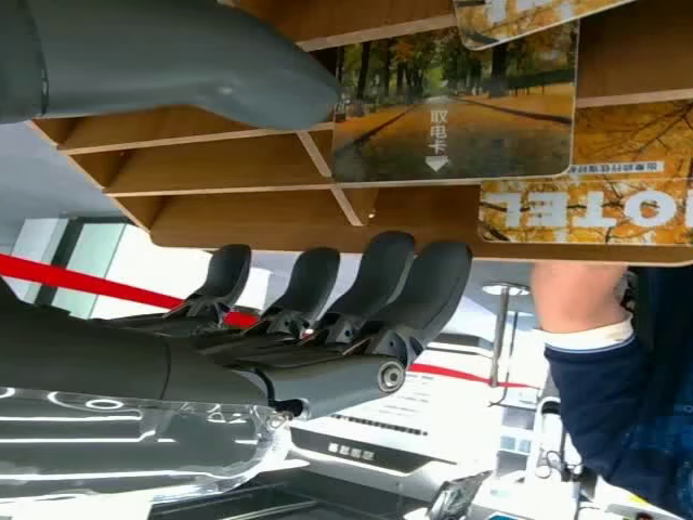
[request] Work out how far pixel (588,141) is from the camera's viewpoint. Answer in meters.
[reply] 0.148
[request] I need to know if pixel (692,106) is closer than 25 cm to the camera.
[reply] Yes
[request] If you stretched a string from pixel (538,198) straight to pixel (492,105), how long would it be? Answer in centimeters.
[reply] 3.6
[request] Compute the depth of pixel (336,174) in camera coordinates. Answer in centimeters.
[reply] 15.3
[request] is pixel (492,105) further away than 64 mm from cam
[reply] Yes
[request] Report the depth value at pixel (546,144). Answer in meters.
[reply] 0.129
